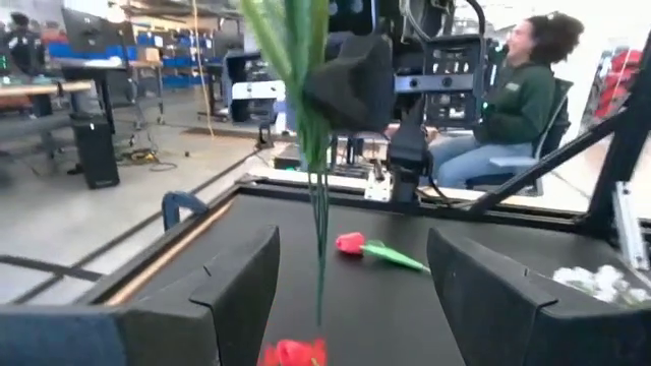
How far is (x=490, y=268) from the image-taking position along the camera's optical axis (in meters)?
0.073

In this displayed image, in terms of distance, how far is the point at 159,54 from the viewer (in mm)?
4790

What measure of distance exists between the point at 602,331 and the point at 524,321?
0.016 m

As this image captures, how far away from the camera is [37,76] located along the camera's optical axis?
3154 mm

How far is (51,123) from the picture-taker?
3059 mm

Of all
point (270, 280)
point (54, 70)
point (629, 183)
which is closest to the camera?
point (270, 280)

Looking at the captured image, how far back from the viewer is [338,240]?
527 mm

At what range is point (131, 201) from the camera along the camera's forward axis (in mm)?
2720

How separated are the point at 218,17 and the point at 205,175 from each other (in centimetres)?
317.4

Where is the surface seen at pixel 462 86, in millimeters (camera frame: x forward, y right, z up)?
(200, 82, 60)

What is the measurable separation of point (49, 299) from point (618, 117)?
228.1 centimetres

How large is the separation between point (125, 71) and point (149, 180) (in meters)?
1.717

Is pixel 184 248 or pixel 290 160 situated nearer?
pixel 184 248

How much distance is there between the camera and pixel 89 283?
1.764m

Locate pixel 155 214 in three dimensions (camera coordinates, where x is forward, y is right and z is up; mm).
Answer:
(2542, -1336, -218)

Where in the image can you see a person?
[519, 97]

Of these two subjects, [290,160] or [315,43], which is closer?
[315,43]

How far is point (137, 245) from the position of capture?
83.74 inches
